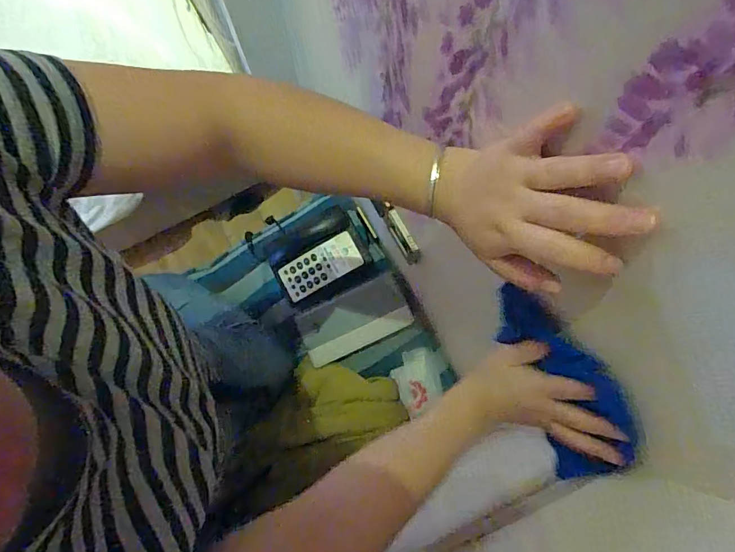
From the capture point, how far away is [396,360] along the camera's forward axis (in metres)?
0.962

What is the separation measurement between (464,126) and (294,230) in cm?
69.0

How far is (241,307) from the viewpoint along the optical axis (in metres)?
0.985

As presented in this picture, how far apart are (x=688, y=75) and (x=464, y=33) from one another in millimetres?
172

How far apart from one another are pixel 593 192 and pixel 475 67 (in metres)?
0.136

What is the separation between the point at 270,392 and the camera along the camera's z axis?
35.69 inches

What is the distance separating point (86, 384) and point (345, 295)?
731 mm

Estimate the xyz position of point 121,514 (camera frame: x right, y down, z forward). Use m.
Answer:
(-0.132, 0.127, 0.241)

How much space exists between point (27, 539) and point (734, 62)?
36.0 centimetres

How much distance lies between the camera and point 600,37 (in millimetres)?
213

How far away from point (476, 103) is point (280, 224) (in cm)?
75.4

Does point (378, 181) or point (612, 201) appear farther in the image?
point (378, 181)

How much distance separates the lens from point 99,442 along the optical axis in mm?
247

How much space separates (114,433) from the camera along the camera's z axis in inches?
10.11

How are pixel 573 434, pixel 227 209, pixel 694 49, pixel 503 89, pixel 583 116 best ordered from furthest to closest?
pixel 227 209 > pixel 573 434 > pixel 503 89 > pixel 583 116 > pixel 694 49

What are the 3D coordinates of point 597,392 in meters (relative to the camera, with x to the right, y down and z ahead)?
(0.191, 0.097, 0.376)

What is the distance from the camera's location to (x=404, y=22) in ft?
1.272

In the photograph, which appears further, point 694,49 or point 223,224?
point 223,224

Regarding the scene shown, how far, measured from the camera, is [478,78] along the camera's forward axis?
331 millimetres

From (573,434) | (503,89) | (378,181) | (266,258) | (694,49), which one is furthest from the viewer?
(266,258)

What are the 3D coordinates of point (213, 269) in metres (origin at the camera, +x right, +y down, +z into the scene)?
(-0.352, -0.015, 1.028)

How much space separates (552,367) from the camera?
414 millimetres

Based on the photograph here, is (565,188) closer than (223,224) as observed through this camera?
Yes
